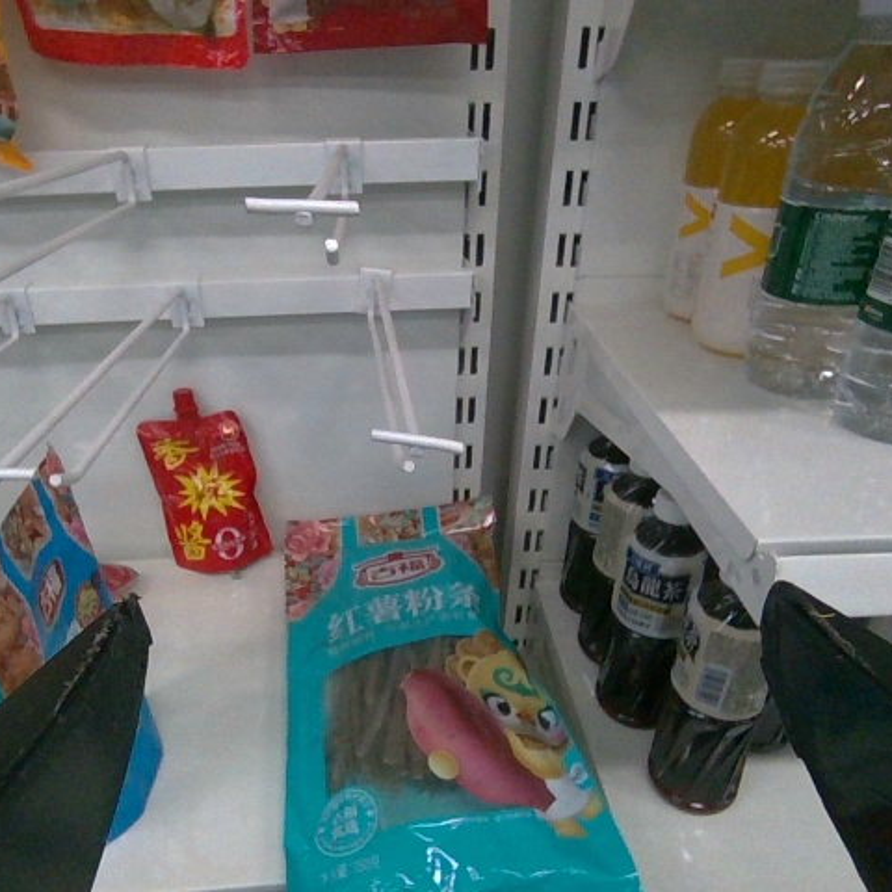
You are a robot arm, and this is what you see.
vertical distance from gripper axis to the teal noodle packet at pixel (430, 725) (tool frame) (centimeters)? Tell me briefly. Roughly 32.6 centimeters down.
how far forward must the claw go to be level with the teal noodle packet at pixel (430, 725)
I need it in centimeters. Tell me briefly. Around 25.9 centimeters forward.
